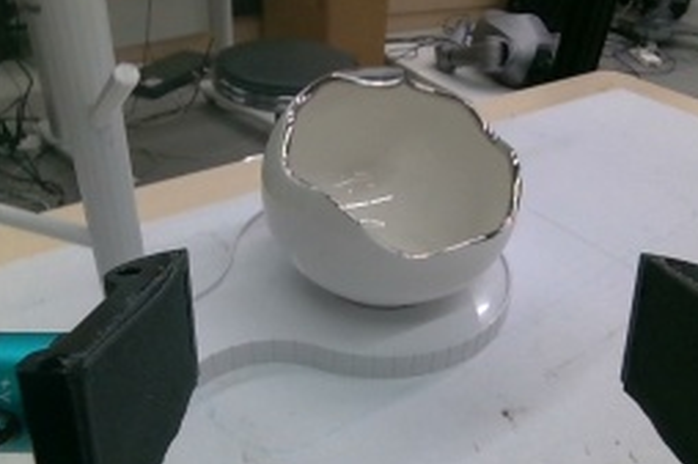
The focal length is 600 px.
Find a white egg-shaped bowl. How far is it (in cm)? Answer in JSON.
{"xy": [388, 168], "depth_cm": 35.4}
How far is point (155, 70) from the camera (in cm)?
215.4
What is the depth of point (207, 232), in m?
0.392
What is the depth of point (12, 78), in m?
2.153
